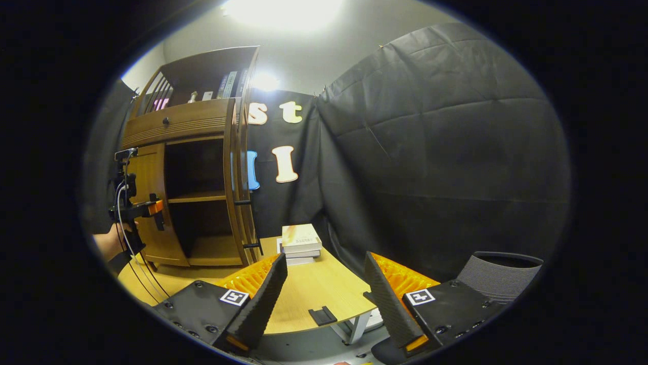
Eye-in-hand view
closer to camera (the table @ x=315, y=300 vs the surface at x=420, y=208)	The table @ x=315, y=300.
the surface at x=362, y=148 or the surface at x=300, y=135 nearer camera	The surface at x=362, y=148.
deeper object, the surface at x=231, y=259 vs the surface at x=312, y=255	The surface at x=312, y=255.
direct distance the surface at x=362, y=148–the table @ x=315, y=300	80.1cm.
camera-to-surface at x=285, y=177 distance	124.1cm.
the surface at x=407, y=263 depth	57.4cm.
